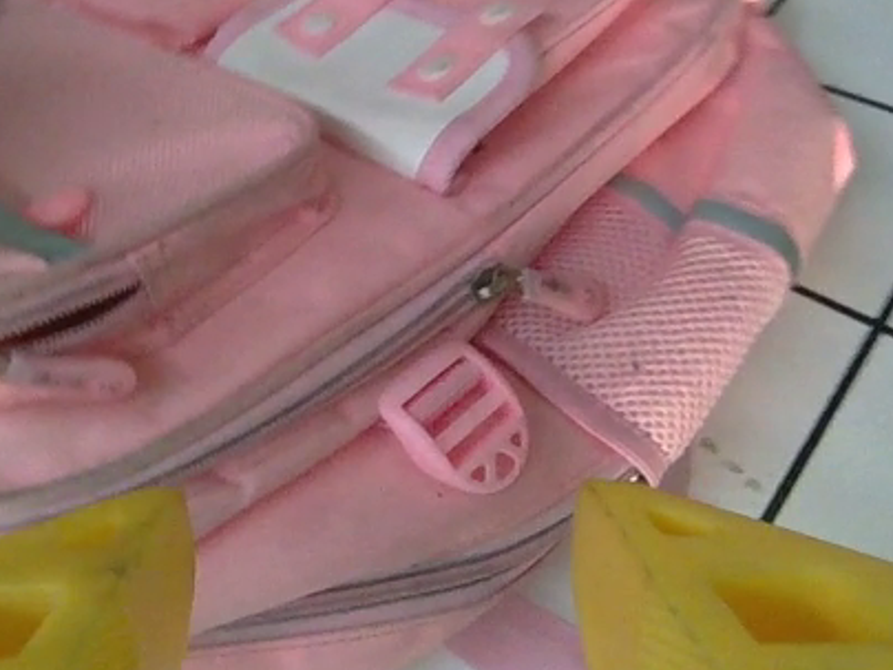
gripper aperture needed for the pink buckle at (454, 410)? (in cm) Around 3.2 cm
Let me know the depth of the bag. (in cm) Around 26.4 cm
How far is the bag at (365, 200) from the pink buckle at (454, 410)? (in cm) Around 6.8 cm
